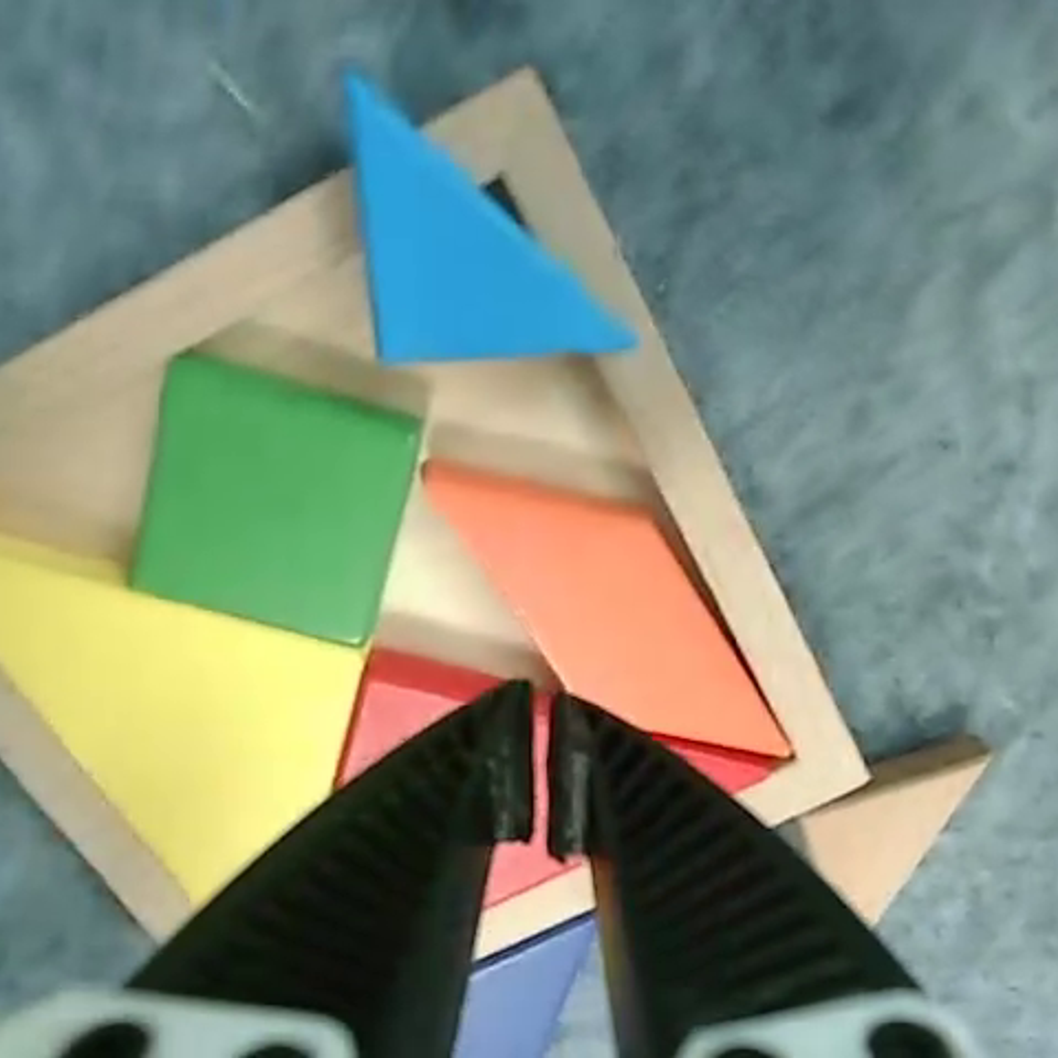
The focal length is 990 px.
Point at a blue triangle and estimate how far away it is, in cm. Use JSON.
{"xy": [466, 287], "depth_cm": 12.8}
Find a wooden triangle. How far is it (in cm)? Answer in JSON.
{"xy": [201, 717], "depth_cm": 15.4}
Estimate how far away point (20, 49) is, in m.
0.13
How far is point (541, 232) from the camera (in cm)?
13.4
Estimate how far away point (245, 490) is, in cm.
14.2
